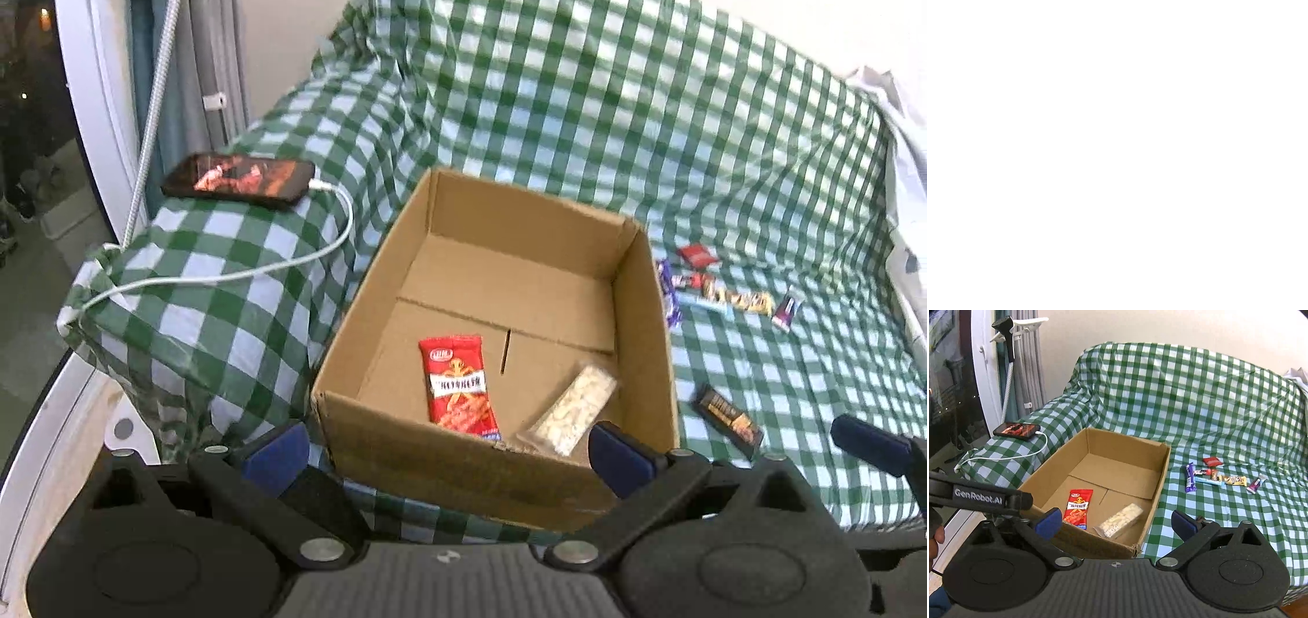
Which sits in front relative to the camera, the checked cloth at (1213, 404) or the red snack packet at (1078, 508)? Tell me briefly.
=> It looks like the red snack packet is nearer.
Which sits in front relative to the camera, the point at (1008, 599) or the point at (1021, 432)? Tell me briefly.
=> It looks like the point at (1008, 599) is nearer.
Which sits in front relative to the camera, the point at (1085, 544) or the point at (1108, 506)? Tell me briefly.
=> It looks like the point at (1085, 544) is nearer.
